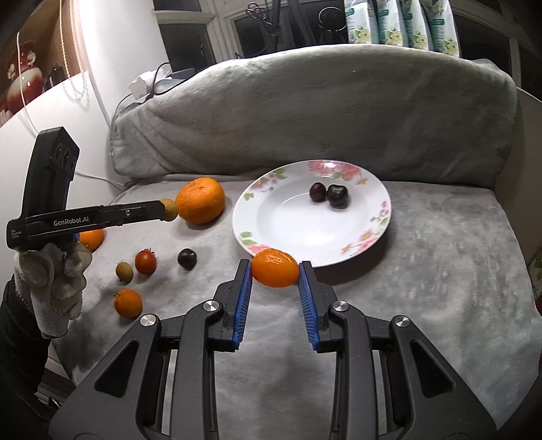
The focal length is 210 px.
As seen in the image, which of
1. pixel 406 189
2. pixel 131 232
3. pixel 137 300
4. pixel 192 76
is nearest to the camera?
pixel 137 300

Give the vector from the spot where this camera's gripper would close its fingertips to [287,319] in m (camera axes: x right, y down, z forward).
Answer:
(0.012, 0.055, 0.035)

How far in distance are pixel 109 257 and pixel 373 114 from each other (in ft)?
1.536

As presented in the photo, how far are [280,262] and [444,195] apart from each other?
26.0 cm

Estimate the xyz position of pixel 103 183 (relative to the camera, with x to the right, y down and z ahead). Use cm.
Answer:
(-46.3, -8.2, 43.0)

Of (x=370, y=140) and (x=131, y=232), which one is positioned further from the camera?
(x=131, y=232)

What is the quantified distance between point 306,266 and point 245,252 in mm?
132

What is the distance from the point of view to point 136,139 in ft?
1.332

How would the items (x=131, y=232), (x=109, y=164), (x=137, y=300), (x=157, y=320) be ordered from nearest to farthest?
(x=157, y=320) → (x=137, y=300) → (x=131, y=232) → (x=109, y=164)

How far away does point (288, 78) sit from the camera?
0.730 feet

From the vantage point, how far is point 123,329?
17.4 centimetres

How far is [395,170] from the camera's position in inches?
10.11

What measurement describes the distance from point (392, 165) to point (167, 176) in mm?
457

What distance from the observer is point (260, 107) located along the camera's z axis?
25.6 centimetres

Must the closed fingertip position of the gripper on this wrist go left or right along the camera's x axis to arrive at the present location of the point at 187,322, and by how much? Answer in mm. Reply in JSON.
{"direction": "left", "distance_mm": 32}

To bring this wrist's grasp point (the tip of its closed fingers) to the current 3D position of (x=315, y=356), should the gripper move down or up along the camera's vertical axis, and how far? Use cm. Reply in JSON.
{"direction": "down", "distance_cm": 7.4}

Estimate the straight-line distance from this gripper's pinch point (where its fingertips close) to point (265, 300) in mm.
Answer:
71

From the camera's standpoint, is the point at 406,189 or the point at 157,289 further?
the point at 406,189

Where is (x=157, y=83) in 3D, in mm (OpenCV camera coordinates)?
(-235, -266, 314)

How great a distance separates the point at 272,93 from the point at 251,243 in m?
0.190

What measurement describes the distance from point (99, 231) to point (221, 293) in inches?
16.20

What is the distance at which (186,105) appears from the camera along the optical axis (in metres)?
0.284

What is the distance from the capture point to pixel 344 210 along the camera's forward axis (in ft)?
0.795

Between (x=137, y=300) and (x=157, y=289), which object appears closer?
(x=137, y=300)

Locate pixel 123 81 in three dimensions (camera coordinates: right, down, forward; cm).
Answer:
(-44.0, -39.1, 40.2)

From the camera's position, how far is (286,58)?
0.211 meters

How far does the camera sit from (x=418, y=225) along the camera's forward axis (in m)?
0.199
